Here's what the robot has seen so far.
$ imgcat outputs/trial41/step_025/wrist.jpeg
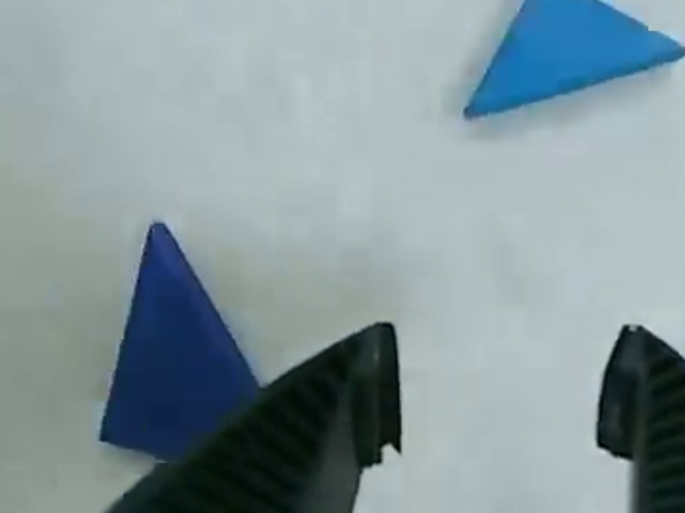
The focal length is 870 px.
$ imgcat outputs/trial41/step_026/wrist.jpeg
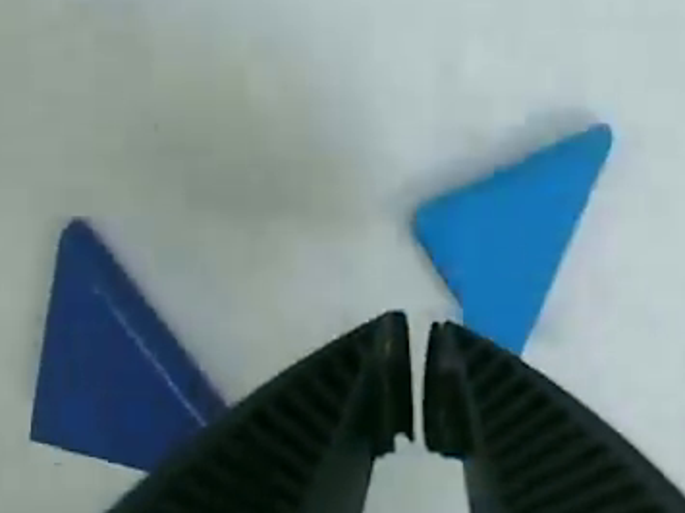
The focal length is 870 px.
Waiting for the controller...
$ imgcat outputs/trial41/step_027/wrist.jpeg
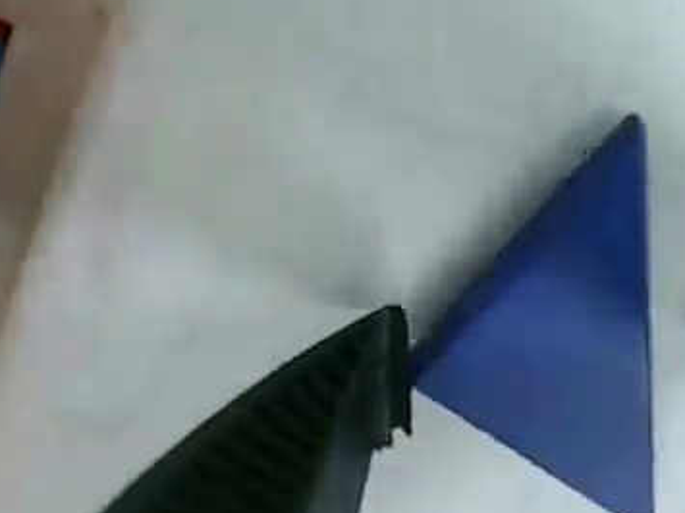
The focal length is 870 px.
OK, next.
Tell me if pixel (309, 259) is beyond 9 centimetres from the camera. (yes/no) yes
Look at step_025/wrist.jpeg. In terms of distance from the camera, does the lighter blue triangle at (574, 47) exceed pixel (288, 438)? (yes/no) yes
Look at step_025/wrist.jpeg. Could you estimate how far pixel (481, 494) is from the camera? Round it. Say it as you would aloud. nineteen centimetres
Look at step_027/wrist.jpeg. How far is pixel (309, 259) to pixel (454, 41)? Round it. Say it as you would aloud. four centimetres
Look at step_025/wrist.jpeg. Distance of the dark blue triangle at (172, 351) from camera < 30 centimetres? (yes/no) yes
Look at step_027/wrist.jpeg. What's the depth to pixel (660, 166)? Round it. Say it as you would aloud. eleven centimetres
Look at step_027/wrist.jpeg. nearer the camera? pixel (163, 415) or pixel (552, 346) pixel (552, 346)
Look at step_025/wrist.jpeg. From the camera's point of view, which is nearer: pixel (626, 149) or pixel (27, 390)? pixel (626, 149)
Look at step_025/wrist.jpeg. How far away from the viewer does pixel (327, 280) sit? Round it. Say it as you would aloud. nineteen centimetres
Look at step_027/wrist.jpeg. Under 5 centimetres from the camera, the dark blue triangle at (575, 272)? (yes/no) no
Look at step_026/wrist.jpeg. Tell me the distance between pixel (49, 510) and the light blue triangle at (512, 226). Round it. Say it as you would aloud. twelve centimetres
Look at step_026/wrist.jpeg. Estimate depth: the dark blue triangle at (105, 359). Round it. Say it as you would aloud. sixteen centimetres
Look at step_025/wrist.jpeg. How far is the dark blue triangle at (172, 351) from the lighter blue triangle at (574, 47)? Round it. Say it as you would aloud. eleven centimetres
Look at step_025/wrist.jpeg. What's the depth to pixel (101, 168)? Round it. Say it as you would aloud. twenty centimetres
